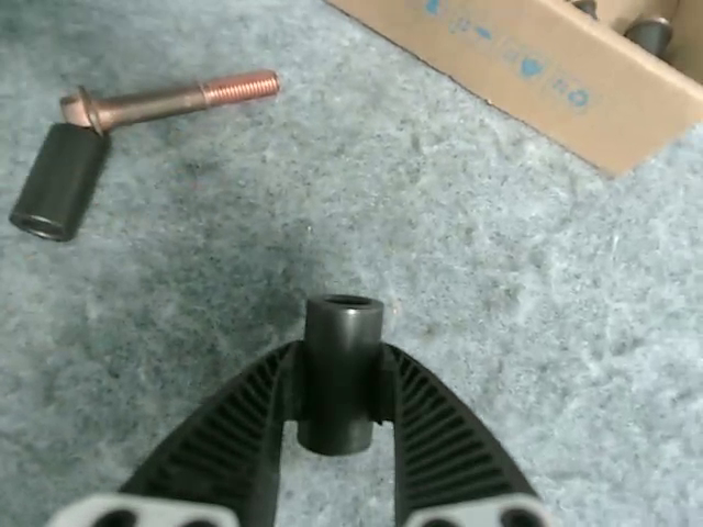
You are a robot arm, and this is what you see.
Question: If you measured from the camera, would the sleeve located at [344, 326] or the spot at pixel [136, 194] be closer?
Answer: the sleeve located at [344, 326]

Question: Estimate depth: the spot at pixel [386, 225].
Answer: I'd estimate 18.2 cm.

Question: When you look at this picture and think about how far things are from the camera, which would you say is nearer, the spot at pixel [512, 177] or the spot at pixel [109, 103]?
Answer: The spot at pixel [109, 103] is closer to the camera.

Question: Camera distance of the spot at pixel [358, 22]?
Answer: The camera is 21.3 cm from the spot at pixel [358, 22].

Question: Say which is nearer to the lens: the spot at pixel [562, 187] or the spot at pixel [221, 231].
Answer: The spot at pixel [221, 231], I think.

